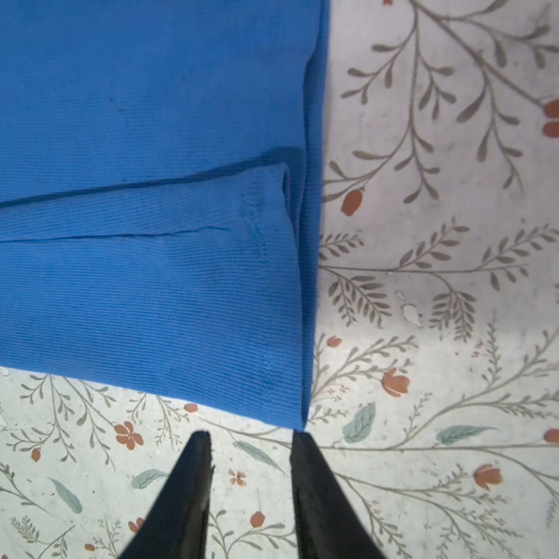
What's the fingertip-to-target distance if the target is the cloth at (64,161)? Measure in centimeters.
15.0 cm
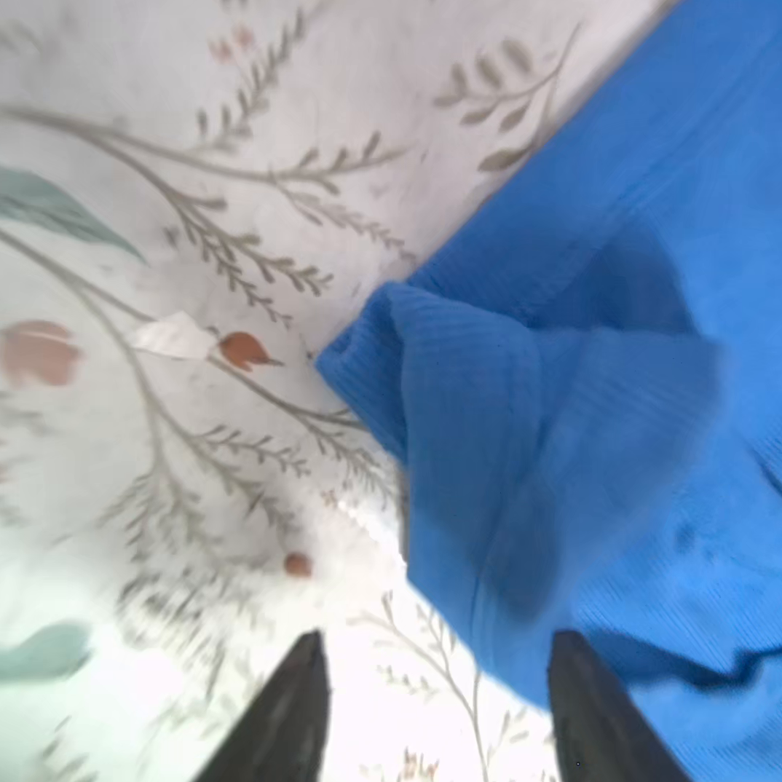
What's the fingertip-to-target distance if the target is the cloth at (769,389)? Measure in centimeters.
9.9 cm
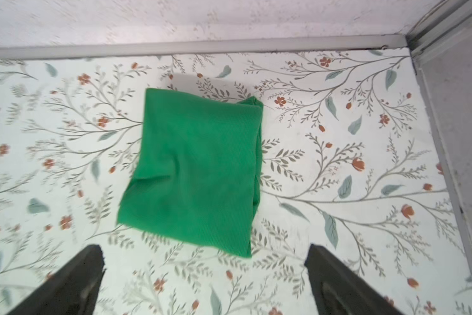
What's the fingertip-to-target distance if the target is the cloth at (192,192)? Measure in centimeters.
15.1 cm
